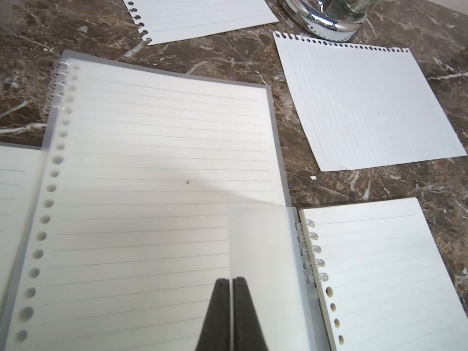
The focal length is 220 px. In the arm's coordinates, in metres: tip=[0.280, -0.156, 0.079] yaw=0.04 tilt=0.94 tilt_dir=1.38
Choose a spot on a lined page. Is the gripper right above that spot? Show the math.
Lined page: at (183, 3)
Spot straight below the gripper: (201, 285)
Offset right in the image ≈ -0.033 m
Offset up in the image ≈ 0.273 m
Image right, in the arm's axes = (cos(yaw), sin(yaw)) = (cos(0.04), sin(0.04)) = (0.999, 0.040)
Image up, in the arm's axes = (-sin(yaw), cos(yaw)) = (-0.040, 0.999)
Move = offset right * image right + offset up * image up = -0.033 * (0.999, 0.040) + 0.273 * (-0.040, 0.999) = (-0.044, 0.271) m
New position = tip + move = (0.280, -0.156) + (-0.044, 0.271) = (0.236, 0.115) m
Distance to move = sqrt((-0.044)^2 + 0.271^2) = 0.275 m
Lined up (within 0.02 m)? 0.275 >= 0.02, so no
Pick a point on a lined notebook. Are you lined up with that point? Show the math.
Lined notebook: at (393, 311)
Spot straight below the gripper: (201, 285)
Offset right in the image ≈ 0.162 m
Offset up in the image ≈ -0.022 m
Image right, in the arm's axes = (cos(yaw), sin(yaw)) = (cos(0.04), sin(0.04)) = (0.999, 0.040)
Image up, in the arm's axes = (-sin(yaw), cos(yaw)) = (-0.040, 0.999)
Move = offset right * image right + offset up * image up = 0.162 * (0.999, 0.040) + (-0.022) * (-0.040, 0.999) = (0.163, -0.015) m
New position = tip + move = (0.280, -0.156) + (0.163, -0.015) = (0.443, -0.171) m
Distance to move = sqrt(0.163^2 + (-0.015)^2) = 0.164 m
Lined up (within 0.02 m)? 0.164 >= 0.02, so no
